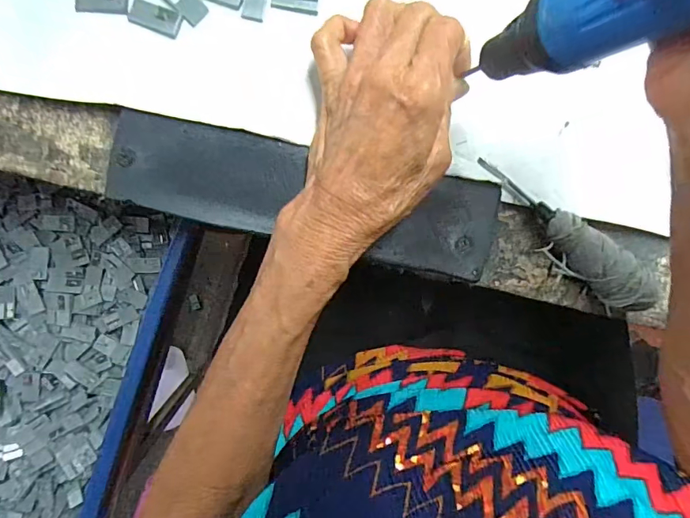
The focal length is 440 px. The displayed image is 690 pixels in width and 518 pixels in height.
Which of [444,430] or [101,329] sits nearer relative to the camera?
[444,430]

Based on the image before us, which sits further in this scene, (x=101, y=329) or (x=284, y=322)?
(x=101, y=329)

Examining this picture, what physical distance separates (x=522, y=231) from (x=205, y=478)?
0.218m

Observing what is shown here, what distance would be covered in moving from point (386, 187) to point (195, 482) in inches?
6.56

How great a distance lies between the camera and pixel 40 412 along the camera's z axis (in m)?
0.385

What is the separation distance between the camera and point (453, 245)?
0.826ft

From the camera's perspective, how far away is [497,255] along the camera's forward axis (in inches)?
10.48

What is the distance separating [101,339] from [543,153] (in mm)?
379

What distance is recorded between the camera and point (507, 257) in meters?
0.267

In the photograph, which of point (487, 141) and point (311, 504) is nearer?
point (311, 504)

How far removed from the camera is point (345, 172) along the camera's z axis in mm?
201

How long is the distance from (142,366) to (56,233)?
0.145m

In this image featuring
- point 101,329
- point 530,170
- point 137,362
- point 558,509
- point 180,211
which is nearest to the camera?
point 558,509

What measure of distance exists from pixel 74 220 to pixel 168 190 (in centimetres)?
20.8

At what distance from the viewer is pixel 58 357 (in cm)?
38.0

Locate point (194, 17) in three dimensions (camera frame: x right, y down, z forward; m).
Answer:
(-0.085, -0.136, 0.241)

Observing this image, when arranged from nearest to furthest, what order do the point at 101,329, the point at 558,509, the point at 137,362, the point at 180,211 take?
1. the point at 558,509
2. the point at 180,211
3. the point at 137,362
4. the point at 101,329

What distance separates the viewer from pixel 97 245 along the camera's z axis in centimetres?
38.2

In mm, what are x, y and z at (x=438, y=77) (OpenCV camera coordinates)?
(39, -76, 184)

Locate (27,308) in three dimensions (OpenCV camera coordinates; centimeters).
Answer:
(-27.5, 4.3, 37.5)

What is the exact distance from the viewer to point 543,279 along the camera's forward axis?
269 millimetres

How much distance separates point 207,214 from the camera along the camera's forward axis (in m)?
0.232

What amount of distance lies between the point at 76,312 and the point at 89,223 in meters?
0.078
